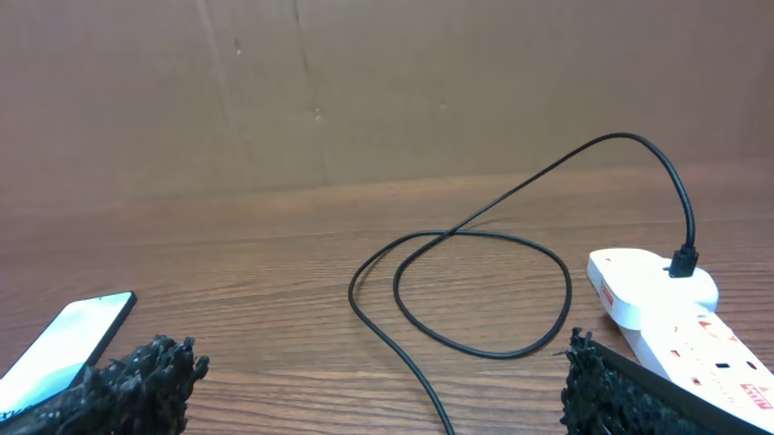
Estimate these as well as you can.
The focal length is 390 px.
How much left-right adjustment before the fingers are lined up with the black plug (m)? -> 0.213 metres right
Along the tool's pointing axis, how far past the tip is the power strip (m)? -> 0.132 metres
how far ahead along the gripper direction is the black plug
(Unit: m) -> 0.168 metres
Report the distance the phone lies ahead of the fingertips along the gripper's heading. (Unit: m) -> 0.214 metres
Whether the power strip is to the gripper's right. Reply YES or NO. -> YES
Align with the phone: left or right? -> left
